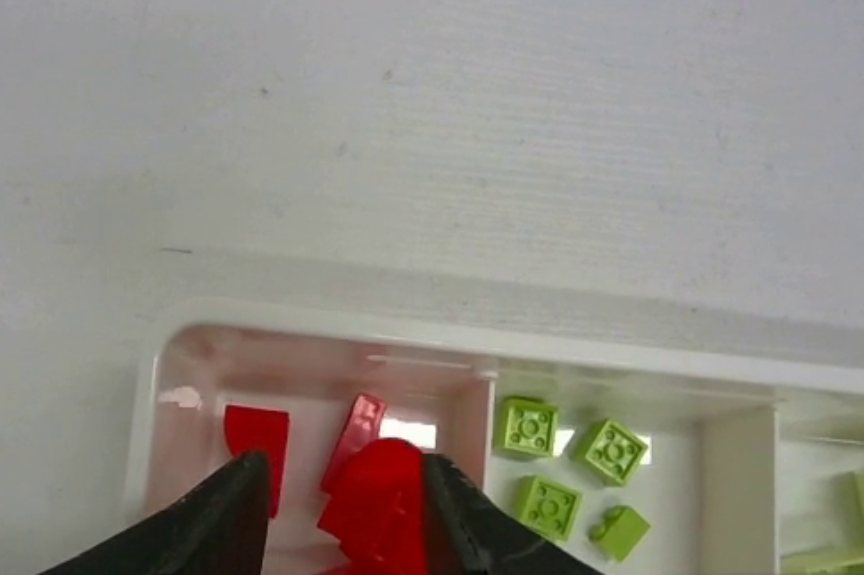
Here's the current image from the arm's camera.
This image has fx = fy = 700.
- Toward the green brick at (616,534), how far does the green lego at (609,449) need to go in each camera direction: left/right, up/down, forward/back? Use inches. Round it. Use signs: + is right and down and forward. Answer in JSON.
- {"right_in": 0, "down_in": 1, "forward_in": 0}
- Considering the gripper fingers open to 2 inches, is the green lego at (609,449) too wide to fit between them? Answer in JSON.
- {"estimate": false}
